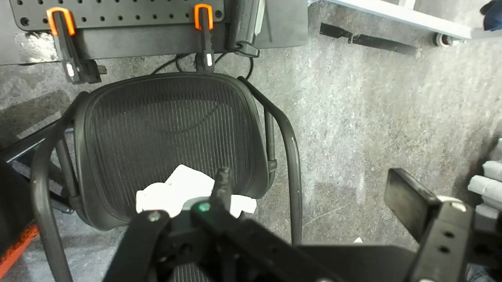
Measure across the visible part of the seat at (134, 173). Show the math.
Real span ≈ 56.3 cm
Edge pixels: (31, 190), (297, 148)
Apparent span = √((297 − 31)² + (190 − 148)²) = 269 px
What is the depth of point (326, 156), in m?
1.463
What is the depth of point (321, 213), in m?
1.534
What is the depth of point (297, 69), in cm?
132.2
